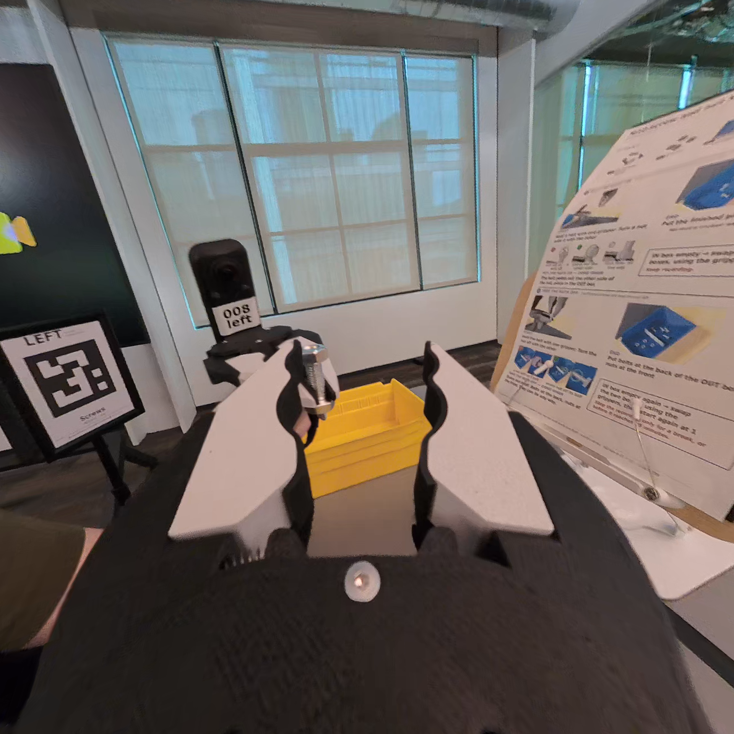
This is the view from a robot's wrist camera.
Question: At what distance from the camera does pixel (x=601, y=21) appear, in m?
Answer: 2.171 m

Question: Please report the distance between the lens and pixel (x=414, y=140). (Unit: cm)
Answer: 292.1 cm

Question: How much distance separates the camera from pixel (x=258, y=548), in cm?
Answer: 6.7 cm

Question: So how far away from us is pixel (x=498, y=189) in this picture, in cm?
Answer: 320.4 cm

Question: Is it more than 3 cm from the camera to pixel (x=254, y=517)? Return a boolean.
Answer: true

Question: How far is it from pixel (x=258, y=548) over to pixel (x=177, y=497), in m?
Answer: 0.021 m

